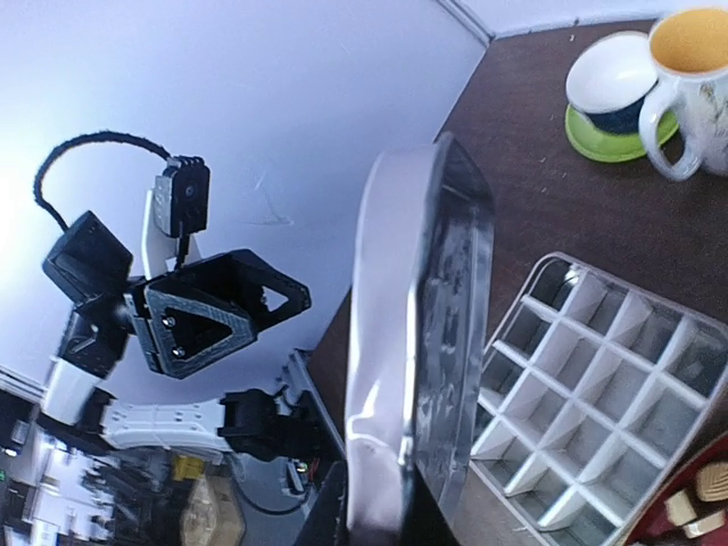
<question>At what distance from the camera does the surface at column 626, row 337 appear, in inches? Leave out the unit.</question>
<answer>9.6</answer>
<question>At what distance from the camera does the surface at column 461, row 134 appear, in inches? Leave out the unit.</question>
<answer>22.5</answer>
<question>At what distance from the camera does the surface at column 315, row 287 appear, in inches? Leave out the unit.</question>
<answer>27.2</answer>
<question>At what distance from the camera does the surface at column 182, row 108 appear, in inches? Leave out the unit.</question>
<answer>20.0</answer>
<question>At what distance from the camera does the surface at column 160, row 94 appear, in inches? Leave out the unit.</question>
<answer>19.1</answer>
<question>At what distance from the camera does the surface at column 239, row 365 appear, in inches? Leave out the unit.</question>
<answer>26.8</answer>
